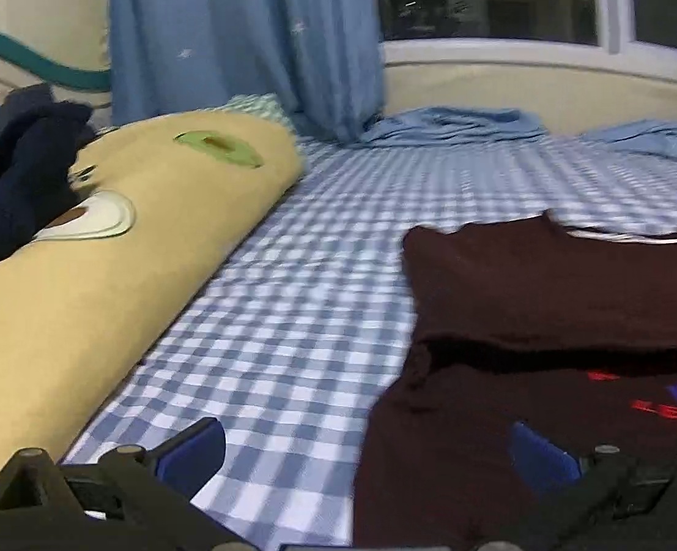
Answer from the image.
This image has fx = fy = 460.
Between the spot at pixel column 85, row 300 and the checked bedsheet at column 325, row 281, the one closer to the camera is the spot at pixel column 85, row 300.
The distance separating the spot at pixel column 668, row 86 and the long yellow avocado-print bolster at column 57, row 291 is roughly 64.4 in.
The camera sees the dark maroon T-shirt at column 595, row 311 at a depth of 11.6 in.
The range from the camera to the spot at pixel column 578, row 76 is 46.7 in.
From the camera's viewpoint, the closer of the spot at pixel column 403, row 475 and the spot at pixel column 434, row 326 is the spot at pixel column 403, row 475.
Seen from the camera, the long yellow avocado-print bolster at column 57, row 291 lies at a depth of 12.8 in.
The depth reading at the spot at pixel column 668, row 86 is 43.1 in.
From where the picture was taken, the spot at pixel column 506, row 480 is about 7.3 in away.
